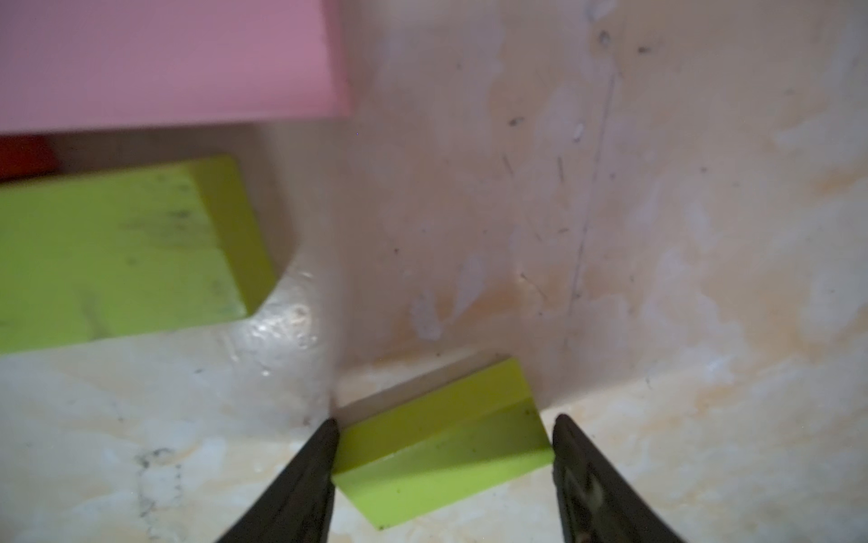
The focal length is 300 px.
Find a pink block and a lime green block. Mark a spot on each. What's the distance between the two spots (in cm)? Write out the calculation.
Pink block: at (101, 63), depth ≈ 4.6 cm
Lime green block: at (134, 251), depth ≈ 5.7 cm
Gap in the image plane ≈ 2.7 cm
Depth gap = 5.7 - 4.6 = 1.1 cm
Total distance = √(gap in the image plane² + depth gap²) = √(2.7² + 1.1²) = 2.9 cm
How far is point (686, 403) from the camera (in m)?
0.111
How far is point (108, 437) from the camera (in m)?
0.091
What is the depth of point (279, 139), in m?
0.065
